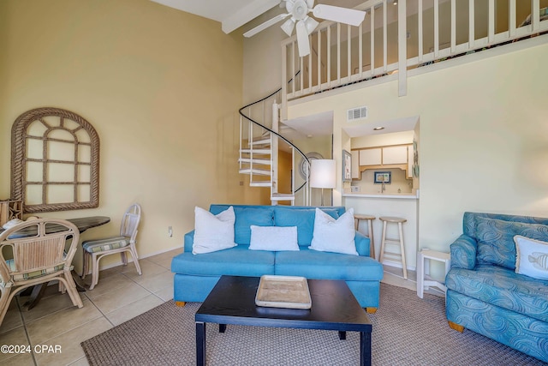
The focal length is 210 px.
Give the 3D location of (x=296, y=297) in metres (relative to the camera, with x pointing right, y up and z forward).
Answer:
(0.15, -0.73, 1.36)

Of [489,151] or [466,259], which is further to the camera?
[489,151]

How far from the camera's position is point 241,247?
7.97 feet

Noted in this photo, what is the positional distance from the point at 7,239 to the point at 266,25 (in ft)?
9.96

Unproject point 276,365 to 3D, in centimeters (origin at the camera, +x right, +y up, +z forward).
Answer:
(1, -118, 137)

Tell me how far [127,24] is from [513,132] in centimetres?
516

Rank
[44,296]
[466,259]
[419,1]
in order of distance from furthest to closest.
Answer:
[419,1]
[44,296]
[466,259]

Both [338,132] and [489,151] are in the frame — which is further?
[338,132]

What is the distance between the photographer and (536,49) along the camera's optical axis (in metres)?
2.21

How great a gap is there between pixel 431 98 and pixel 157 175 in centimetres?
415

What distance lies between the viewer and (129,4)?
3.17 m

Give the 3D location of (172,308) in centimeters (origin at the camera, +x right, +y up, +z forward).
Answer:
(-97, -119, 202)

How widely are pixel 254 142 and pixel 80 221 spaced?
2846 millimetres

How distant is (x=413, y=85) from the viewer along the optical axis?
2812mm

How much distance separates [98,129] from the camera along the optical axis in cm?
286

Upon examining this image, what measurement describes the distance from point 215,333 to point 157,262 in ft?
6.51

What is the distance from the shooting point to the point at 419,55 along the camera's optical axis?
2.74m

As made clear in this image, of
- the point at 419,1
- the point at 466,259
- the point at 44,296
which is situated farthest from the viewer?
the point at 419,1

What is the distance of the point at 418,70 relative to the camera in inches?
109

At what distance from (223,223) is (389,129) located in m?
2.92

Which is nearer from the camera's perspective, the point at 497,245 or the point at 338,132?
the point at 497,245

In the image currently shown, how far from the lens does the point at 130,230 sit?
9.39 feet

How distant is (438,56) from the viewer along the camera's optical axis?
8.70 feet
